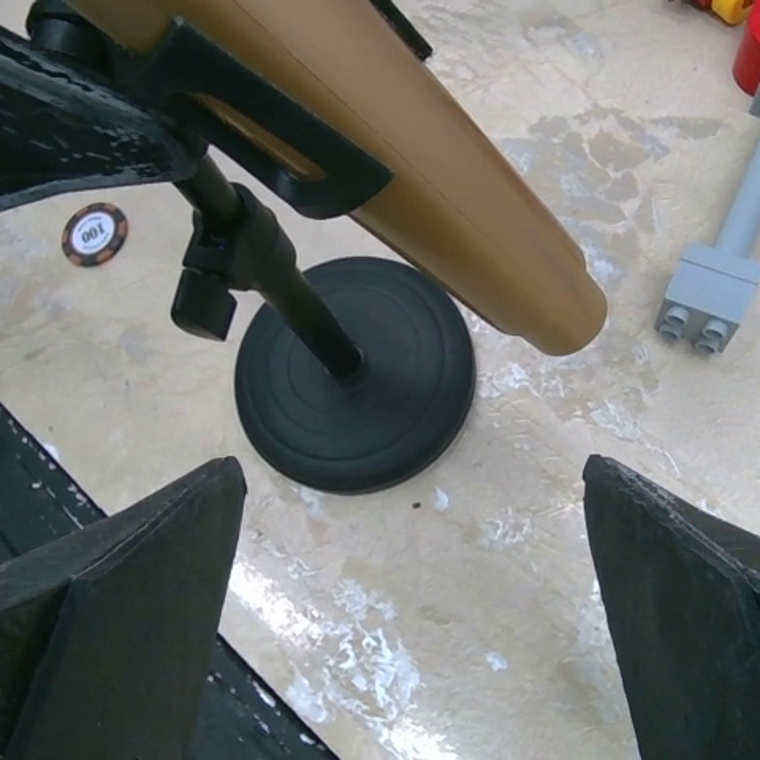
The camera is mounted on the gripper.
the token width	3.9 cm
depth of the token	38.6 cm
